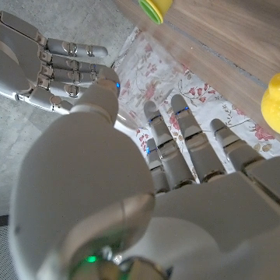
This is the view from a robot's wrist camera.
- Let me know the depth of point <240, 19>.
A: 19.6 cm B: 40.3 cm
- A
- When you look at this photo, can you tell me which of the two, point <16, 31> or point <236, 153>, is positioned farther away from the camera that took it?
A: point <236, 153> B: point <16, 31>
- B
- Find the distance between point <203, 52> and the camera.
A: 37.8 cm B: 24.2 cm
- A
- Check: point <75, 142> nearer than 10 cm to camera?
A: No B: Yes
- B
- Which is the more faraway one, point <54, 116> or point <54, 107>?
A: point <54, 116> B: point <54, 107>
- A
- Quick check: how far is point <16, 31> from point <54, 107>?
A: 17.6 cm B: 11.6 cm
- B
